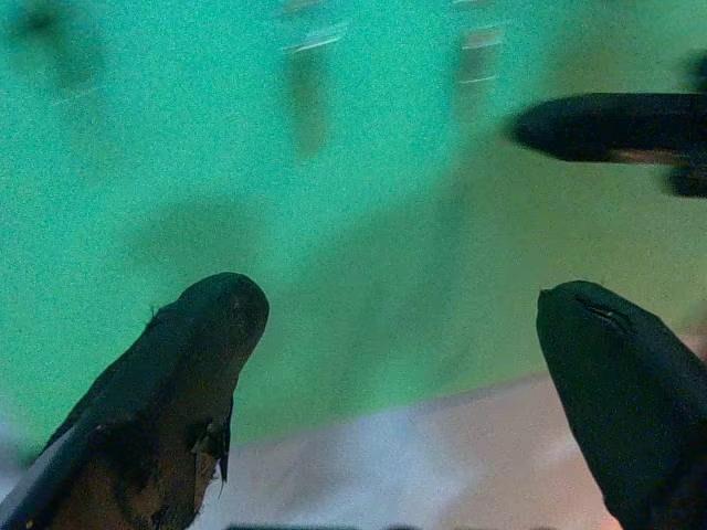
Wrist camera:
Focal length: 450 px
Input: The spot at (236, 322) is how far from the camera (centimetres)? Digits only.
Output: 8.7
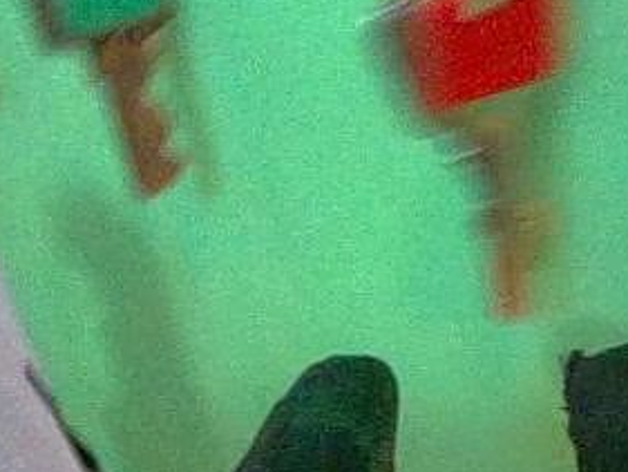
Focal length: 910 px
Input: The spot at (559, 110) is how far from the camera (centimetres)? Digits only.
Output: 10.8
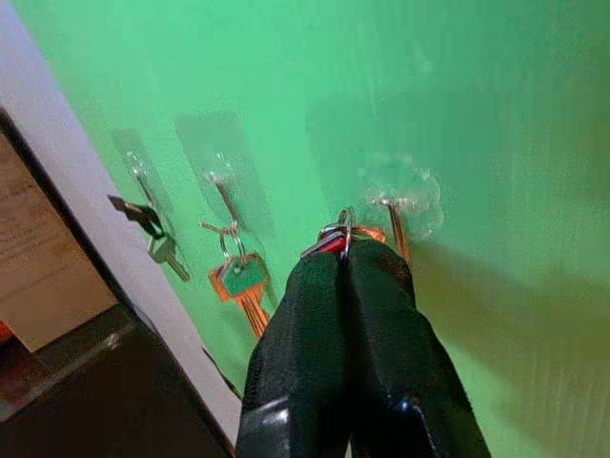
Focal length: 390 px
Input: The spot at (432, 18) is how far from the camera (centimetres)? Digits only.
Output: 7.0
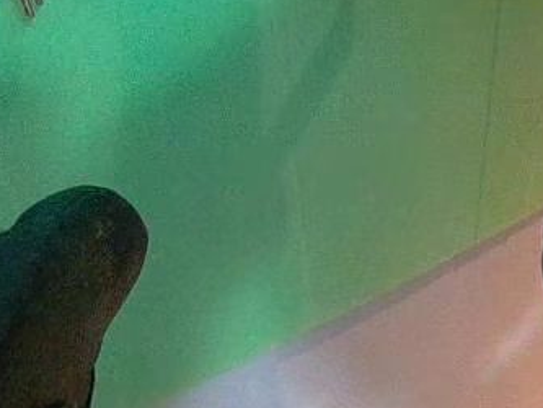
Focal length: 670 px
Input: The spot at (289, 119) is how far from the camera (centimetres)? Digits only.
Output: 29.6
